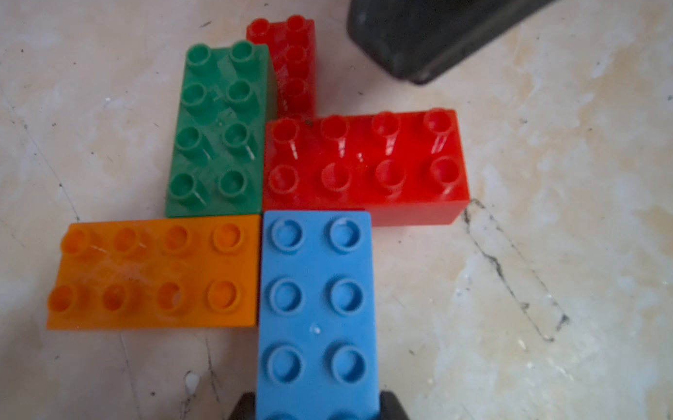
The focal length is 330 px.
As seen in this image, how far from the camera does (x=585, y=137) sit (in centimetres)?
15.0

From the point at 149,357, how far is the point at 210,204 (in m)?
0.067

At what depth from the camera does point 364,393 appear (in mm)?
80

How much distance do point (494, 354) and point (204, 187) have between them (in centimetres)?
11.5

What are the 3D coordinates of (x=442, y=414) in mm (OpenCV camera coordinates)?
(36, 67, 113)

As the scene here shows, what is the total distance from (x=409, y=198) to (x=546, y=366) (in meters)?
0.077

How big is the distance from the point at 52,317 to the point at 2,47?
0.183m

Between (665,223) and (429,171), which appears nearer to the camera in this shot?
(429,171)

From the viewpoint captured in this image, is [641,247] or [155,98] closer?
[641,247]

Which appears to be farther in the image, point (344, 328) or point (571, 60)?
point (571, 60)

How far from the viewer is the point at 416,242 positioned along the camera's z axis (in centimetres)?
13.4

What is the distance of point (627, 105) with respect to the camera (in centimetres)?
15.5

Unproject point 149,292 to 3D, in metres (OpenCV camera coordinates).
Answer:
(-0.054, 0.022, 0.088)

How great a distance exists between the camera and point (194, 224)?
92 mm

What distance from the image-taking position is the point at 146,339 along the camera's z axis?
122mm

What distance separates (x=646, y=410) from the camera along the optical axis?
0.373ft

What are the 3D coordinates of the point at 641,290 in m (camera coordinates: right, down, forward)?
(0.112, 0.028, 0.127)

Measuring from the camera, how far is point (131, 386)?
0.379ft

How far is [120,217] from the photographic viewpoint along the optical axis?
0.140 m

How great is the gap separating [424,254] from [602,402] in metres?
0.073

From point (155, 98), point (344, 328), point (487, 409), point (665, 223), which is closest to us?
point (344, 328)

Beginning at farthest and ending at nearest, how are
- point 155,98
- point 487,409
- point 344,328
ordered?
point 155,98
point 487,409
point 344,328

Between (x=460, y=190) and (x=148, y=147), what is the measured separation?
0.454ft
